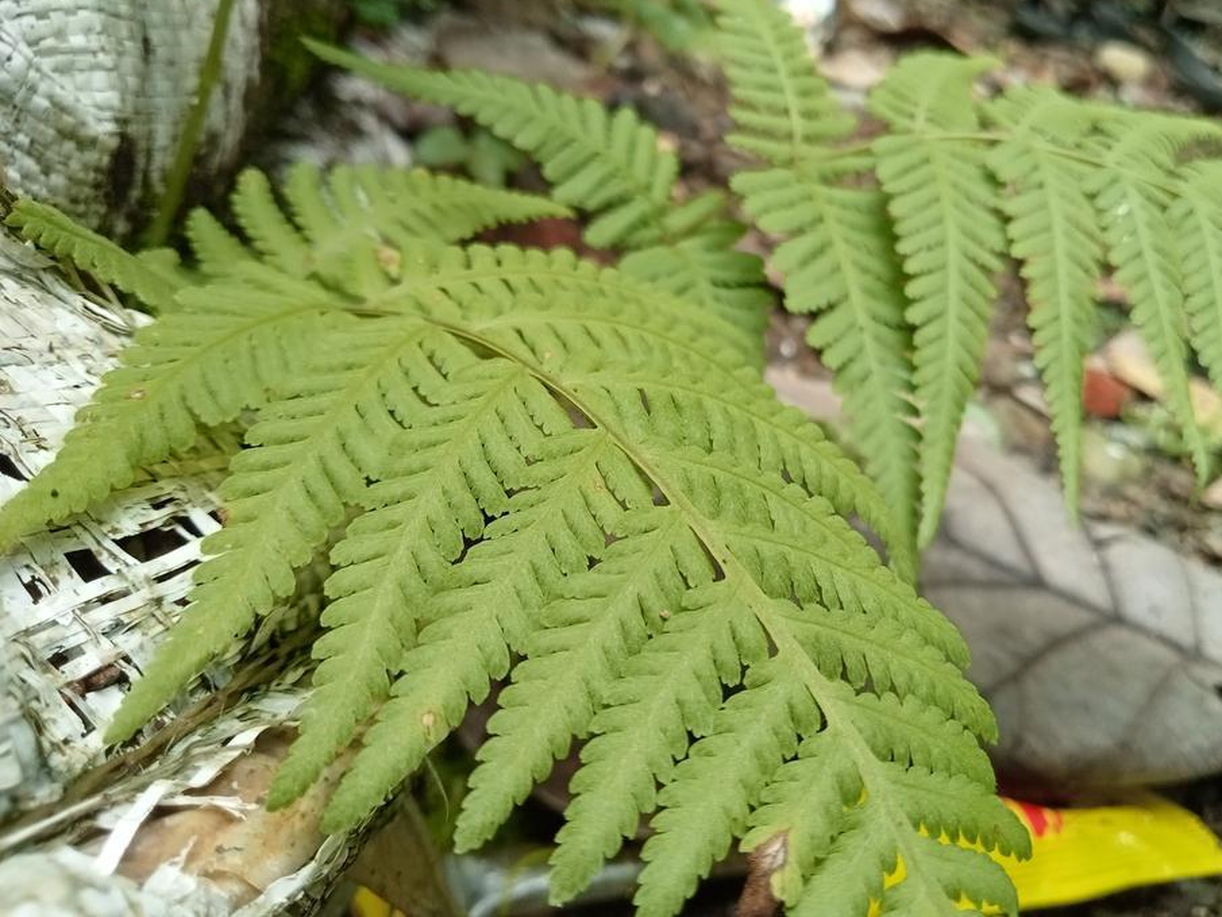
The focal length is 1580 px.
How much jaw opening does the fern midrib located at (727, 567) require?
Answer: 0.2 centimetres
